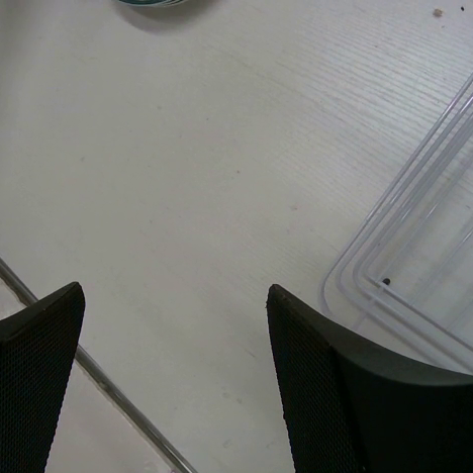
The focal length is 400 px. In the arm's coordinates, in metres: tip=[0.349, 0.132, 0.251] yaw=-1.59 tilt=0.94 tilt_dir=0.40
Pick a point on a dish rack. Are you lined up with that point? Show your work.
Dish rack: at (421, 282)
Going straight down, the gripper lands at: (314, 255)
Offset right in the picture ~ 0.085 m
Offset up in the picture ~ -0.018 m
Picture right, in the arm's axes = (cos(yaw), sin(yaw)) = (cos(-1.59), sin(-1.59)) = (-0.019, -1.000)
Picture up, in the arm's axes = (-sin(yaw), cos(yaw)) = (1.000, -0.019)
Move = offset right * picture right + offset up * picture up = 0.085 * (-0.019, -1.000) + (-0.018) * (1.000, -0.019) = (-0.020, -0.085) m
New position = tip + move = (0.349, 0.132) + (-0.020, -0.085) = (0.329, 0.047) m
Length of the move = sqrt((-0.020)**2 + (-0.085)**2) = 0.087 m
Lined up (within 0.02 m)? 0.087 >= 0.02, so no
